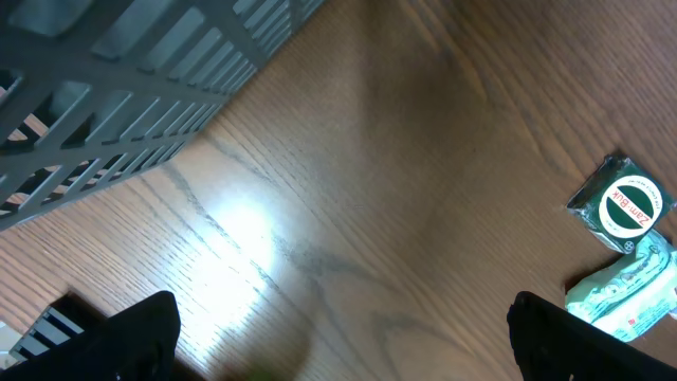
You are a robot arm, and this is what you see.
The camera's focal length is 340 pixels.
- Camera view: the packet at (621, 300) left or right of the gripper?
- Right
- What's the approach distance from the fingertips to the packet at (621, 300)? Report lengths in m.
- About 0.159 metres
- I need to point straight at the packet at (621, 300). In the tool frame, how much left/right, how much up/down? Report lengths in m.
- Right by 0.250 metres, down by 0.148 metres
